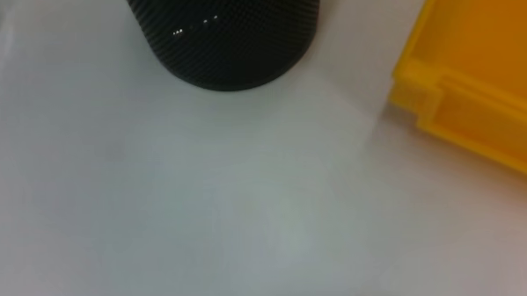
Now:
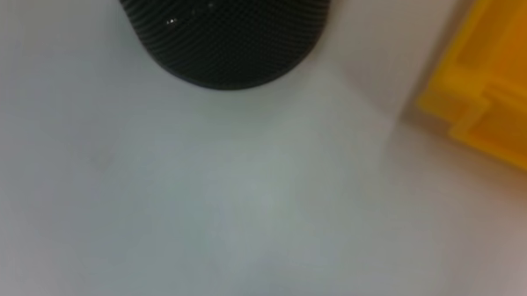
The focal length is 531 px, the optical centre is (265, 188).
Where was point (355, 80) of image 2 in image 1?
[341, 82]
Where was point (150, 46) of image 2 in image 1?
[161, 52]
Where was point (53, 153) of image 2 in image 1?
[75, 144]
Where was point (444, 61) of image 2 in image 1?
[402, 56]
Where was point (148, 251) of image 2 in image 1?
[154, 230]
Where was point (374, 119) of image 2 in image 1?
[357, 116]
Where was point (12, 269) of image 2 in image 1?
[36, 244]
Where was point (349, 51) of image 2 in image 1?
[336, 57]
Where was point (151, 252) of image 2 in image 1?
[158, 231]
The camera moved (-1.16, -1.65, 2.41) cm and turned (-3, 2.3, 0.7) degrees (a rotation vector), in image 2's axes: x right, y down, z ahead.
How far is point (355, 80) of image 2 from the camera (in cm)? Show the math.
In image 1: (341, 82)
Lens distortion: small
Without the rotation = (341, 82) rotated by (3, -2.3, -0.7) degrees = (319, 53)
Parallax in x = 319 - 355 = -36 px
Pixels from centre = 319 - 265 = 54 px
Depth = (focal length * move right - pixels from centre * move ahead) / parallax = (531 * (-1.16) - 54 * 2.41) / (-36) = (-615.96 - 130.14) / (-36) = -746.1 / (-36) = 20.7 cm
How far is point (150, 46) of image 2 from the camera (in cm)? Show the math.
In image 1: (161, 52)
Lens distortion: small
Without the rotation = (161, 52) rotated by (3, -2.3, -0.7) degrees = (135, 22)
Parallax in y = 22 - 46 = -24 px
Pixels from centre = 22 - 188 = -166 px
Depth = (focal length * move down - pixels from centre * move ahead) / parallax = (531 * (-1.65) - (-166) * 2.41) / (-24) = (-876.15 - (-400.06)) / (-24) = -476.09 / (-24) = 19.8 cm
